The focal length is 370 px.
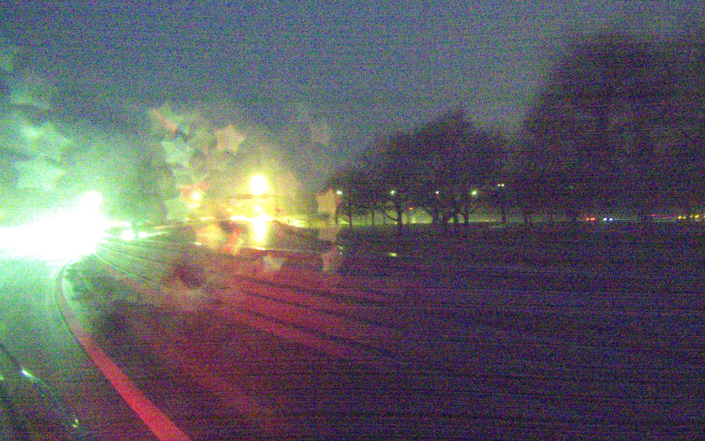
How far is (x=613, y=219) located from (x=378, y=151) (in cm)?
2668

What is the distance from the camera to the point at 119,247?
729 cm

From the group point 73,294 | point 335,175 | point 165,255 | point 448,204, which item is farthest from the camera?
point 335,175

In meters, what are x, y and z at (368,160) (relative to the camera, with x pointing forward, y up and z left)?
(42.71, 6.65, -2.43)

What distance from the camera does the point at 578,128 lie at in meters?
16.5

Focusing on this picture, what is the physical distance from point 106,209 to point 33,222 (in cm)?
2762

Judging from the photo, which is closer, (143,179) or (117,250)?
(117,250)

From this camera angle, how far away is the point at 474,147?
96.1ft

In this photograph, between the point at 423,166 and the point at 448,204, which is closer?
the point at 423,166

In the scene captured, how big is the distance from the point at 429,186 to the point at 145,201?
195 feet

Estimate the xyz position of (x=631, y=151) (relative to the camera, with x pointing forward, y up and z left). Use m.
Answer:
(14.81, 2.67, -11.50)

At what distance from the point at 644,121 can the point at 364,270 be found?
1581 cm

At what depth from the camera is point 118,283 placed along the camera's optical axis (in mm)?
8752

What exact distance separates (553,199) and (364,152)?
27604mm

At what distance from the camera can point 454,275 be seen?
32.9 ft

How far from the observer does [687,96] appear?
1.40m

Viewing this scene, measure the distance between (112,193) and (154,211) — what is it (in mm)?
9118

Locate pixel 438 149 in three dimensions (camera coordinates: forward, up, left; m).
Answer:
(31.05, 5.74, -7.78)

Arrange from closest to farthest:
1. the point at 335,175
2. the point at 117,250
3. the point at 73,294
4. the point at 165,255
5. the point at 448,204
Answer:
the point at 165,255
the point at 117,250
the point at 73,294
the point at 448,204
the point at 335,175

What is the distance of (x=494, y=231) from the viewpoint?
61871 mm

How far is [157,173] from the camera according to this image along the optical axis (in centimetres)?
7692

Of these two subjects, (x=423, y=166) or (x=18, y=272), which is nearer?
(x=18, y=272)

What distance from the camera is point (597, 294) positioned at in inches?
436
